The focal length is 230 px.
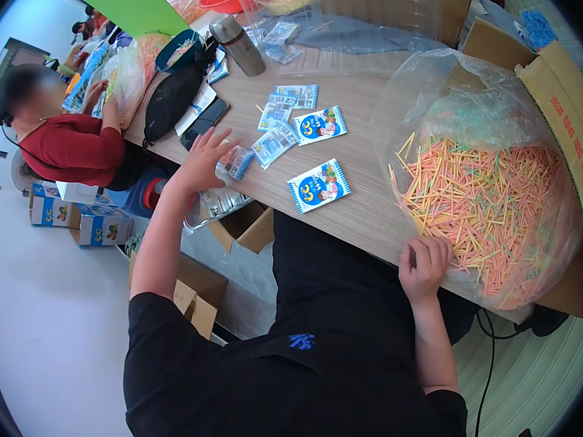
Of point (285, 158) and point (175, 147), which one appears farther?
point (175, 147)

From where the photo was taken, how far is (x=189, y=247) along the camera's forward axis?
3.885 ft

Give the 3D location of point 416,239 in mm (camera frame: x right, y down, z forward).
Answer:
(213, 36, 341)

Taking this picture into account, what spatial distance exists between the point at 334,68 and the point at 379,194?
300 mm

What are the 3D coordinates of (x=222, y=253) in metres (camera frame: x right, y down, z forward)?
(-0.371, 0.189, 1.159)

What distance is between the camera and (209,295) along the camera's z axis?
1139 millimetres

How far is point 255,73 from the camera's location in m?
0.493

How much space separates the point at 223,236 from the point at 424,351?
0.810 metres

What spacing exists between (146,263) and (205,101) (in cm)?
44.5

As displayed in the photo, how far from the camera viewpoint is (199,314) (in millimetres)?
881

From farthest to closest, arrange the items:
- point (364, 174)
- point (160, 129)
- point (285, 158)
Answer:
point (160, 129) > point (285, 158) > point (364, 174)

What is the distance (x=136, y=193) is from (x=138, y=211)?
0.321 feet

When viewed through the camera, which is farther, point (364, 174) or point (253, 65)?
point (253, 65)

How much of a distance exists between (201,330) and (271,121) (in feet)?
3.027

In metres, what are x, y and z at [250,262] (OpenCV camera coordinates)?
(-0.205, 0.225, 1.115)

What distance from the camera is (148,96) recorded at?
24.70 inches

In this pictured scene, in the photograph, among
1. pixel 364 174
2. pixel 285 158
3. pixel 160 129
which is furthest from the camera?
pixel 160 129

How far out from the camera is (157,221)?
0.331 m

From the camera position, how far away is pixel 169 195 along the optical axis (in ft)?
1.136

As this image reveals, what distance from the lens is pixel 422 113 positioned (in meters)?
0.338

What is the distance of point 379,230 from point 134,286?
456mm

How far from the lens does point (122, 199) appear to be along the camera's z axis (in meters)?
0.817
